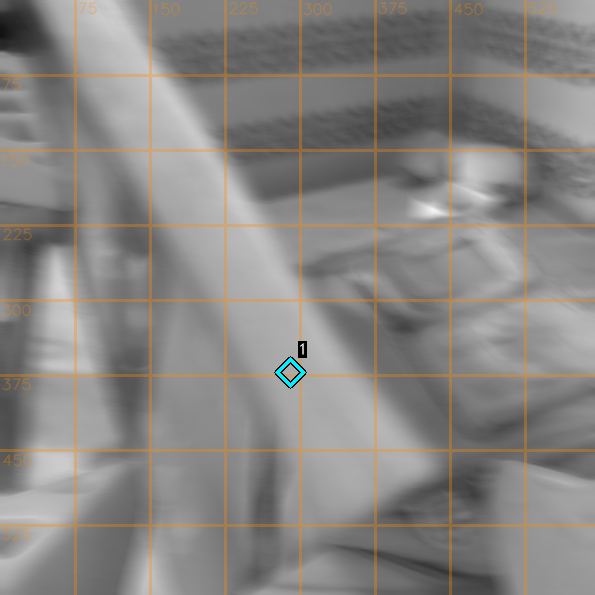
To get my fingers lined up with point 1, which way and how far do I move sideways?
0.005 m left or so.
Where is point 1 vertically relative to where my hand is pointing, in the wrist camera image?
Around 0.023 m up, I think.
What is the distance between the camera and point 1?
Maybe 0.087 m.
